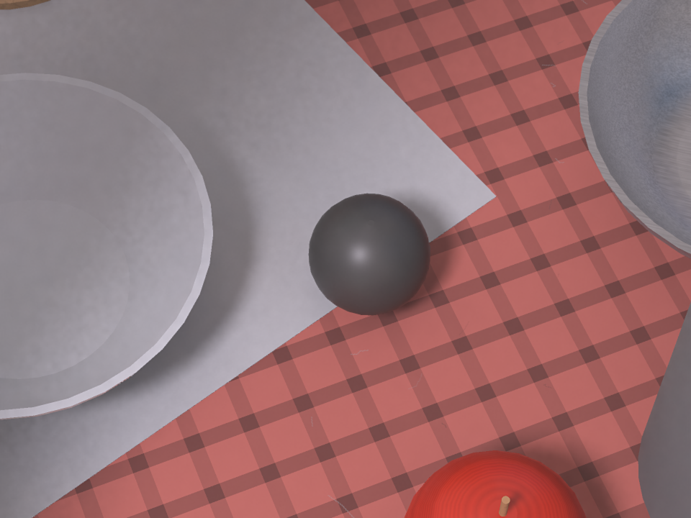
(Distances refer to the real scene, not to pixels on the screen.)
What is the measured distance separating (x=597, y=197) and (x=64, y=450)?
8.51 inches

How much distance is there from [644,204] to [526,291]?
0.173 feet

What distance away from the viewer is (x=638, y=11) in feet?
2.223

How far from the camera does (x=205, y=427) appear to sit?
63.1cm

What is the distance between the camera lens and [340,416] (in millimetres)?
633

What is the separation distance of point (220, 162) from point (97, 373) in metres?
0.103

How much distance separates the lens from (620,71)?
2.224 ft

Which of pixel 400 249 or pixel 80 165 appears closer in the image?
pixel 400 249

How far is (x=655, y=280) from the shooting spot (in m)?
0.661

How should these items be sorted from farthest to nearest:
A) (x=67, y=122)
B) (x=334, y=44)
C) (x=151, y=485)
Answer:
(x=334, y=44) → (x=67, y=122) → (x=151, y=485)

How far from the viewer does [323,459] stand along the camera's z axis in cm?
62.5

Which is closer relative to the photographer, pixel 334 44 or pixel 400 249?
pixel 400 249

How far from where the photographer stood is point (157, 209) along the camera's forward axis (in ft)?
2.141

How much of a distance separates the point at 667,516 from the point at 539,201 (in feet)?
0.446

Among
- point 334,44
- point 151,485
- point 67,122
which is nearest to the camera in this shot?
point 151,485

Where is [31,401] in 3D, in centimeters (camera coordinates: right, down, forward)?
(-10.6, 4.8, 61.4)

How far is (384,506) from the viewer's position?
0.617m

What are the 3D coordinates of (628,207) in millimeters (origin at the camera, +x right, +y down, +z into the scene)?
(97, -18, 628)

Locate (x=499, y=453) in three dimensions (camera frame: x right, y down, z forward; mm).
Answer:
(49, 62, 577)

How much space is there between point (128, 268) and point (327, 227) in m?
0.078

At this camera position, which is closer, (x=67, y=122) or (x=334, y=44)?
(x=67, y=122)

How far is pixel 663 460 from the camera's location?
1.920 feet

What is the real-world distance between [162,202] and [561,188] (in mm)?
149
